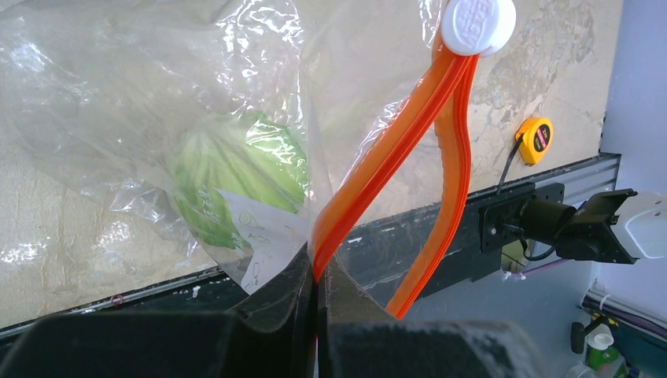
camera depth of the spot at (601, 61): 552 mm.
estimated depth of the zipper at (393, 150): 92 mm.
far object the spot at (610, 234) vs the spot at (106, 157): The spot at (610, 234).
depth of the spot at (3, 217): 225 mm.
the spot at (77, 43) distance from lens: 224 mm.
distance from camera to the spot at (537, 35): 457 mm.
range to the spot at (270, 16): 281 mm.
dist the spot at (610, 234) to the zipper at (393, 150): 417 mm.
